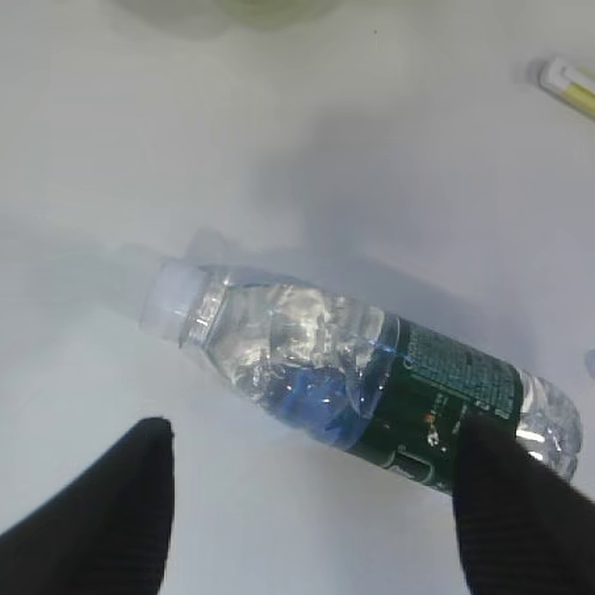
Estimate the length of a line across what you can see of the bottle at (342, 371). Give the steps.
Actual size ≈ 17.9 cm
Opposite edges: (151, 292), (574, 468)
Apparent size = √((574 - 151)² + (468 - 292)²) = 458 px
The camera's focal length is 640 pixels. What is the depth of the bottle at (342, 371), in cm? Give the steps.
Distance = focal length · actual size / apparent size = 640 · 17.9 / 458 = 25.0 cm
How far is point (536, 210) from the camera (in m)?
0.317
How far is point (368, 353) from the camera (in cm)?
24.6
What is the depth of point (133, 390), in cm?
28.6
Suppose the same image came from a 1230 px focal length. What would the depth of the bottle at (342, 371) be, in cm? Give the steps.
Distance = focal length · actual size / apparent size = 1230 · 17.9 / 458 = 48.1 cm
